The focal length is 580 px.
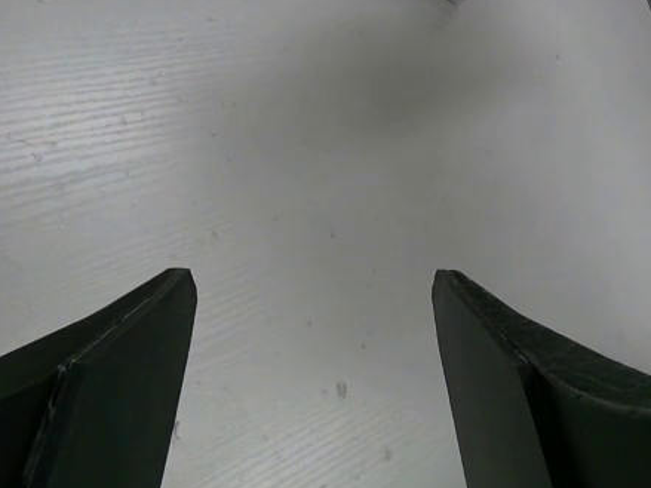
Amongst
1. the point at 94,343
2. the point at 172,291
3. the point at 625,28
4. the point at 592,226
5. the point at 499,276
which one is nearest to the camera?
the point at 94,343

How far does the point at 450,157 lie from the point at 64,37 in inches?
9.23

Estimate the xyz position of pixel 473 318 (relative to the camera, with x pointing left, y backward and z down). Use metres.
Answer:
(-0.027, -0.107, 0.014)

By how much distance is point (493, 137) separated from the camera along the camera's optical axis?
1.317 feet

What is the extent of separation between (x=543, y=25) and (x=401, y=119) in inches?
7.33

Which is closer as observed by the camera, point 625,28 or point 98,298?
point 98,298

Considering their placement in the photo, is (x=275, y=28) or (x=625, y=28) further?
(x=625, y=28)

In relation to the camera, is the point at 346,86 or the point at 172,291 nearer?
the point at 172,291

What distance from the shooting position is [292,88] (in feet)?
1.05

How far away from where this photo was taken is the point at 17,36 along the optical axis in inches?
9.85

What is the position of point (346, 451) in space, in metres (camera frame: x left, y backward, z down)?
(-0.011, -0.306, 0.108)

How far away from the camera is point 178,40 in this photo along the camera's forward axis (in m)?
0.29

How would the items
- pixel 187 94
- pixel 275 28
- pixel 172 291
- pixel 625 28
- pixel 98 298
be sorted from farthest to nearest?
pixel 625 28 > pixel 275 28 > pixel 187 94 > pixel 98 298 > pixel 172 291

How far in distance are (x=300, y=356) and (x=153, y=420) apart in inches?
7.24

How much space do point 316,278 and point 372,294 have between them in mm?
37

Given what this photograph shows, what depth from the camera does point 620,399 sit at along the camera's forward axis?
64 millimetres

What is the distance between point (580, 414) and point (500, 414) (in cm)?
3.1

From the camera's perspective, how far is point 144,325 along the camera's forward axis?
4.42 inches

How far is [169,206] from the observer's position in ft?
0.90

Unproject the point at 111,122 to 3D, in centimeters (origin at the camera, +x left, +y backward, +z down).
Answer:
(9.9, -26.7, -5.6)

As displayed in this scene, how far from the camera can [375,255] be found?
13.14 inches

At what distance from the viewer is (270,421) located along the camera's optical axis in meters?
0.29

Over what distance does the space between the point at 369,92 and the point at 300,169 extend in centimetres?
7.4
